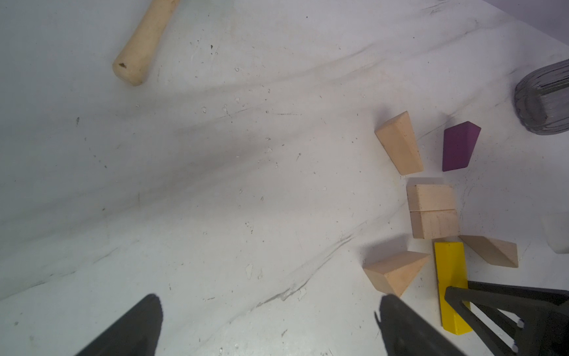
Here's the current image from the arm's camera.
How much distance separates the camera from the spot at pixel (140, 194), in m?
Maybe 0.173 meters.
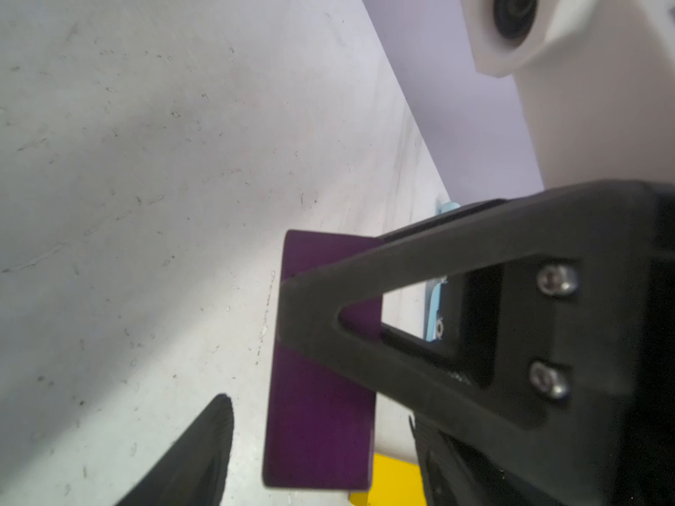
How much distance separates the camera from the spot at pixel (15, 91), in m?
Maybe 0.114 meters.
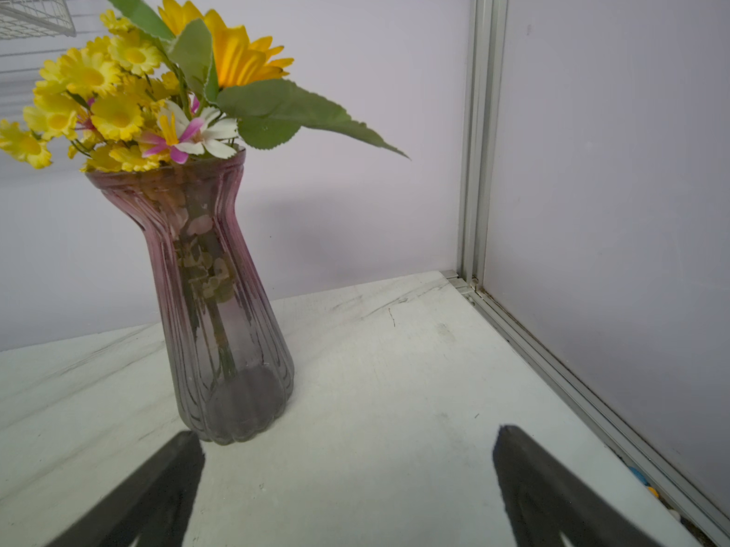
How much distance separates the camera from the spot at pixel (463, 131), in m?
Maybe 0.459 meters.
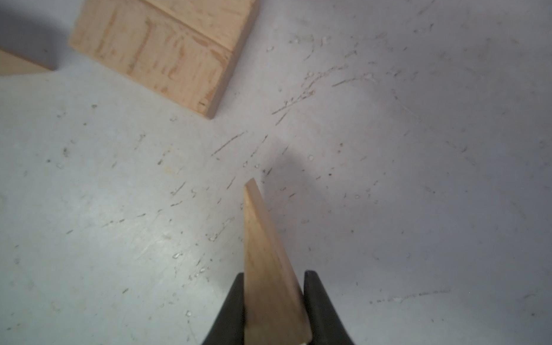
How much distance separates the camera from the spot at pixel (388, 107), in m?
Maybe 0.114 meters.
